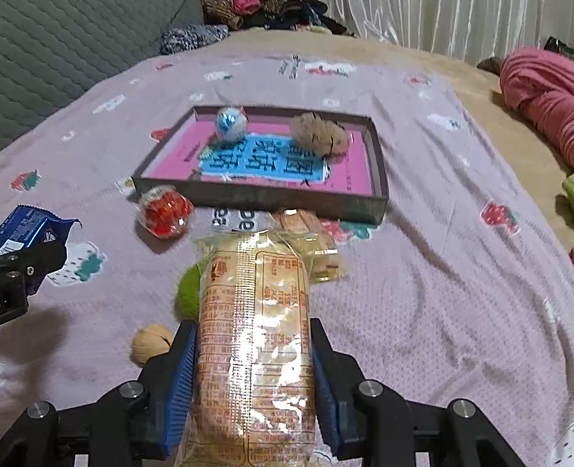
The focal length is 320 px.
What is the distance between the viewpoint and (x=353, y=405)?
0.234ft

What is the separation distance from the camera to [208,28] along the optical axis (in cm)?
129.7

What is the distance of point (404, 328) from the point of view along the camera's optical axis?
0.240m

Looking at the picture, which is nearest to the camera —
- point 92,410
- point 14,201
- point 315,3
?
point 92,410

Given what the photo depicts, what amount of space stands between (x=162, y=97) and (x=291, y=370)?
2.252ft

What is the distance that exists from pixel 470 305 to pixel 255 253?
23.5 cm

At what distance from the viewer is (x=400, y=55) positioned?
1.151 m

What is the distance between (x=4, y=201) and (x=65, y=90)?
54.7cm

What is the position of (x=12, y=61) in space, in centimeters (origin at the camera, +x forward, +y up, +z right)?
(48.8, 44.9, -66.8)

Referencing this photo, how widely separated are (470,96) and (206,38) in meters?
1.070

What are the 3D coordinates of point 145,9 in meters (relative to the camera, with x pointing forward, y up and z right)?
(0.986, 0.940, -0.549)

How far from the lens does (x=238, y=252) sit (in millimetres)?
116

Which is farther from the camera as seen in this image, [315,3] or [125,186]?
[315,3]

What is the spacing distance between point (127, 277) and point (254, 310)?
22.1 cm

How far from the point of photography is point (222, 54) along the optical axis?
911mm

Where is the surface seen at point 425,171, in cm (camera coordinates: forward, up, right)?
(43.3, 9.1, 20.4)

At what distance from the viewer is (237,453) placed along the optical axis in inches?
2.94

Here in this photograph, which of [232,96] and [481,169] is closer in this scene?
[481,169]

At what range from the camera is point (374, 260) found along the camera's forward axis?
30.2cm

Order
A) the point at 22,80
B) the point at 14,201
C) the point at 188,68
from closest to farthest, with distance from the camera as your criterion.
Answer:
1. the point at 14,201
2. the point at 22,80
3. the point at 188,68

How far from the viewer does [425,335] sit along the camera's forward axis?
235mm

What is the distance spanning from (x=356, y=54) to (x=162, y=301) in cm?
113.9
